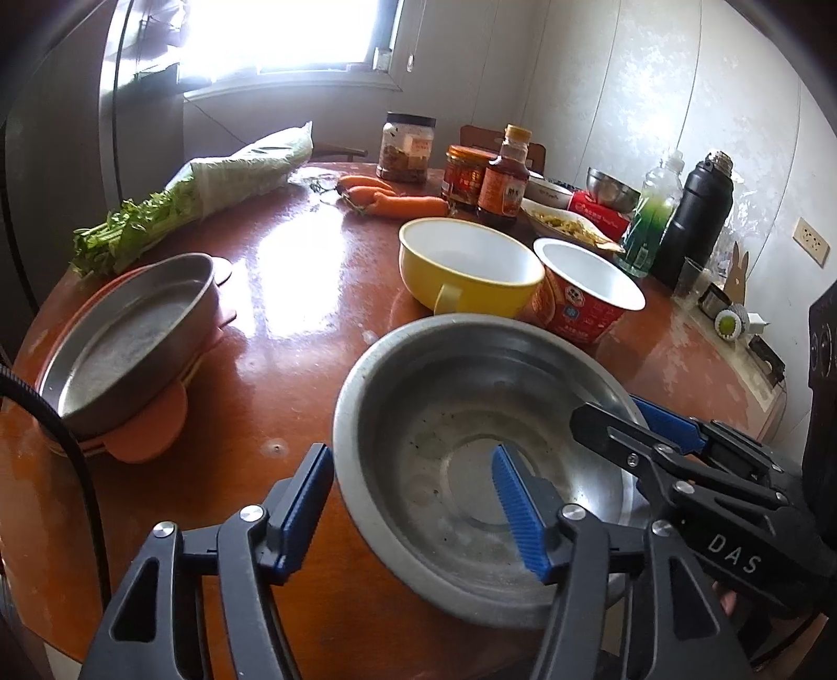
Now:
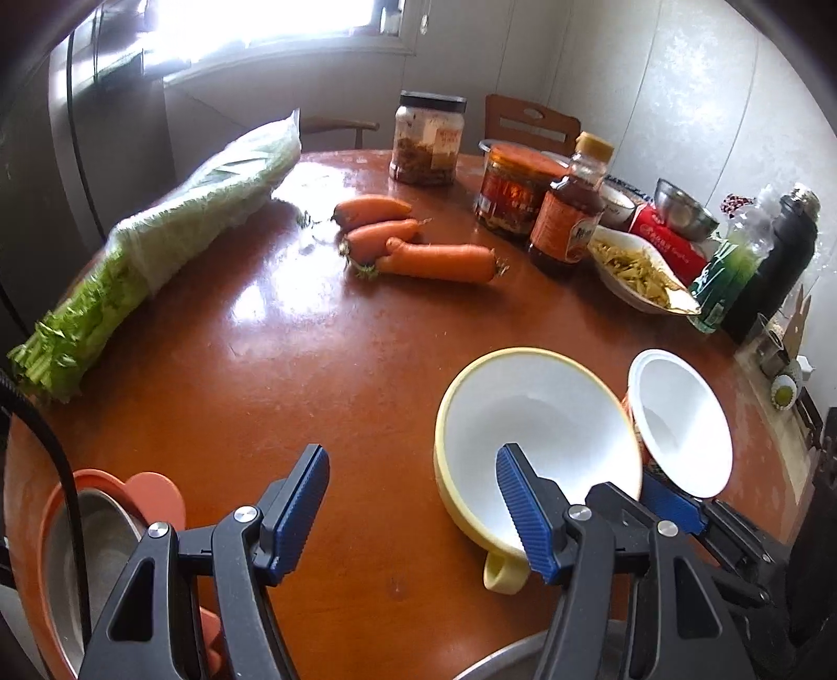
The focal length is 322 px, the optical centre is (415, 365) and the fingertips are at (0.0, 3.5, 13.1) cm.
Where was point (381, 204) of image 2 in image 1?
[370, 180]
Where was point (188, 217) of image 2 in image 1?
[239, 170]
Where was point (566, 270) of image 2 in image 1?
[506, 222]
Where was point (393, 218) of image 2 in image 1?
[379, 186]
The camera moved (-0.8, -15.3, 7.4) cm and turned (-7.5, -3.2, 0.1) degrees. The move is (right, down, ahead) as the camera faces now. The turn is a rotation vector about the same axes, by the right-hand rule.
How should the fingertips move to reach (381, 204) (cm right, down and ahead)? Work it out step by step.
In image 1: (370, 180)
Lens distortion: too large to triangulate
Estimated depth ~ 29.8 cm
Right of the camera ~ -3.5 cm
Down from the camera ~ -16.5 cm
Offset = (right, down, depth) - fingertips = (-3.5, -16.5, 29.8) - (0.0, 3.5, 13.1) = (-3.5, -20.0, 16.7) cm
Between the fingers? no
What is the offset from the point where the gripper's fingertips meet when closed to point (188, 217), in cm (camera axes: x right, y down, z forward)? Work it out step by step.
In image 1: (239, 170)
Lens distortion: too large to triangulate
Estimated depth ~ 20.3 cm
Right of the camera ~ -19.6 cm
Down from the camera ~ -12.8 cm
Offset = (right, down, depth) - fingertips = (-19.6, -12.8, 20.3) - (0.0, 3.5, 13.1) = (-19.6, -16.3, 7.2) cm
Between the fingers? no
